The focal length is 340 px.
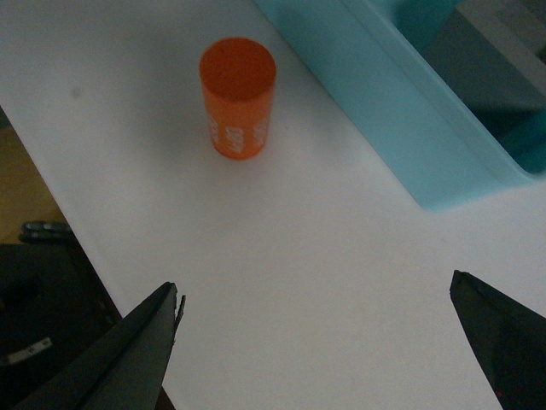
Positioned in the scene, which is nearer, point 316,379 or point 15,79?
point 316,379

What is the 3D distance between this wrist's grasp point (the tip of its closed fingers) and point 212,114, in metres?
0.16

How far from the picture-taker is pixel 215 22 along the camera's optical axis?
1.018 feet

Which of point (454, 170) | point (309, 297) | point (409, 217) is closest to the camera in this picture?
point (454, 170)

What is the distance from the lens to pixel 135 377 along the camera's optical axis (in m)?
0.08

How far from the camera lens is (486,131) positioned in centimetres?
18.3

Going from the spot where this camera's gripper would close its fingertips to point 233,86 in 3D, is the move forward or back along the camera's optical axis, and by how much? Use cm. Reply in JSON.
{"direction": "forward", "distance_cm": 10.1}

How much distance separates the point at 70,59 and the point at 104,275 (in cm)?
18.6

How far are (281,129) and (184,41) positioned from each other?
11.8cm

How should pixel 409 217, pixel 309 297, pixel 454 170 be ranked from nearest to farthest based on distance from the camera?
pixel 454 170 → pixel 309 297 → pixel 409 217

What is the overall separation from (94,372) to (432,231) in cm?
27.3

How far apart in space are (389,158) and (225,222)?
14.4 centimetres

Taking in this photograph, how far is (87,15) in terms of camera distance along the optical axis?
298 millimetres

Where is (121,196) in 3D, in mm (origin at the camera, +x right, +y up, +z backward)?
(-116, 10, -258)

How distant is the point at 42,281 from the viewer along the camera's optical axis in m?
0.73

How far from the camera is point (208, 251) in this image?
0.26 metres

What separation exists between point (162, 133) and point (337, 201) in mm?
153

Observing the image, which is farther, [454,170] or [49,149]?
[49,149]

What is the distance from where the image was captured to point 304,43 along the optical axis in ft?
0.95

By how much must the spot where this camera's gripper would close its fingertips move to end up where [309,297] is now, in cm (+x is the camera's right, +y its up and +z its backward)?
(1.9, -4.4, -15.5)

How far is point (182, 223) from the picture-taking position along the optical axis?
0.26 metres

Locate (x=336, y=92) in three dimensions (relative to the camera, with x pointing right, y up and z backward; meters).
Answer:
(0.054, 0.100, -0.292)

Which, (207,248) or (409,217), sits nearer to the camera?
(207,248)

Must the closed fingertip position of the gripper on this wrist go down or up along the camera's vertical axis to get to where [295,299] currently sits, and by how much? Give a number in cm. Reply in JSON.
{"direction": "down", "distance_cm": 4.5}

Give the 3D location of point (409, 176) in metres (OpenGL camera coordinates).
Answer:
(0.109, 0.026, -0.272)

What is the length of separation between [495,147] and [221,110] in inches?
6.14

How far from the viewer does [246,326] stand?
244 mm
